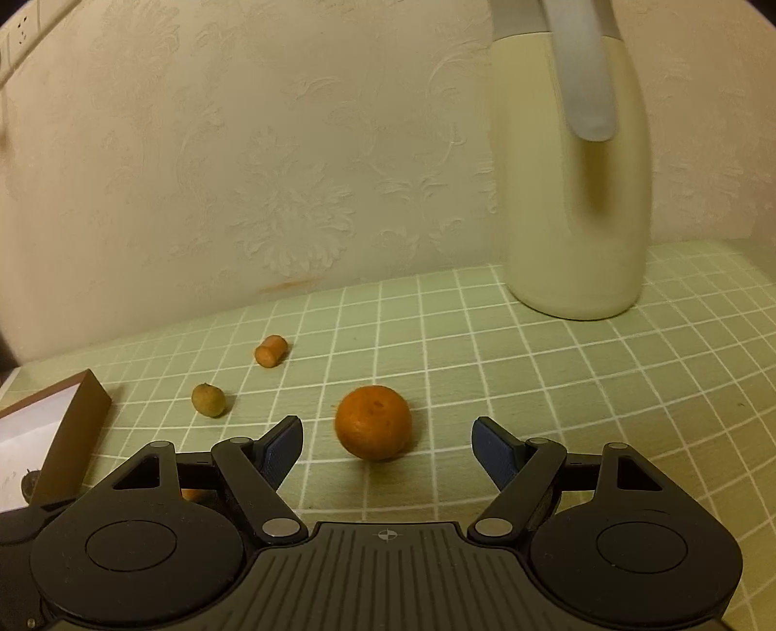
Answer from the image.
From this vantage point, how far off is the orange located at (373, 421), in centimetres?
18.5
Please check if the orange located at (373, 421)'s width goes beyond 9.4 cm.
No
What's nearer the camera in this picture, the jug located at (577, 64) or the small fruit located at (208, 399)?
jug
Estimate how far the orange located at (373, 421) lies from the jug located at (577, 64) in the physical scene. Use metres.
0.213
